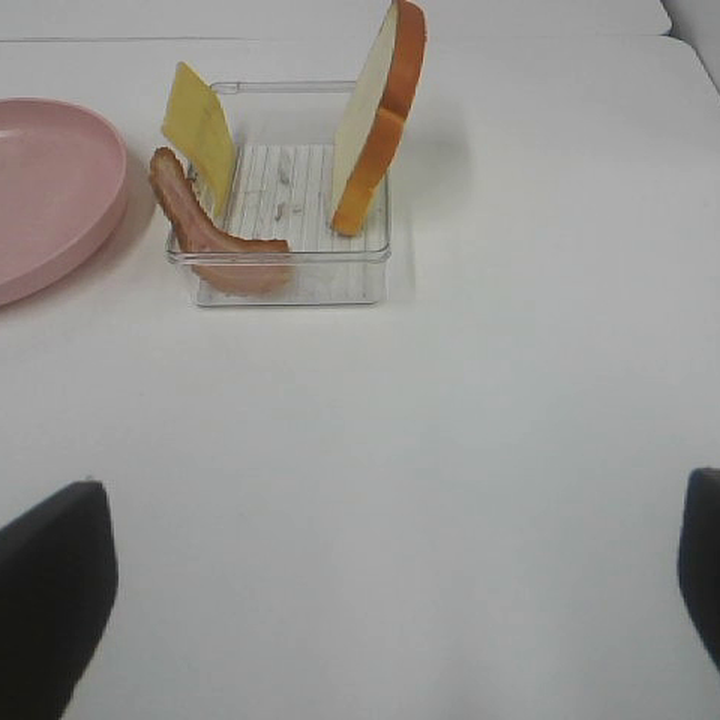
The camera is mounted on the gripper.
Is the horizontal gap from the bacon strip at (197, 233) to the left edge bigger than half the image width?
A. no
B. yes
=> A
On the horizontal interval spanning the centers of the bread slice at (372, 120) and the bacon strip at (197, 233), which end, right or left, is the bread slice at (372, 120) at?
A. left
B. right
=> B
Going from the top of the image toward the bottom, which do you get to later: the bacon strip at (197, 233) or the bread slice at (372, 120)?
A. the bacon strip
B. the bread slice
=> A
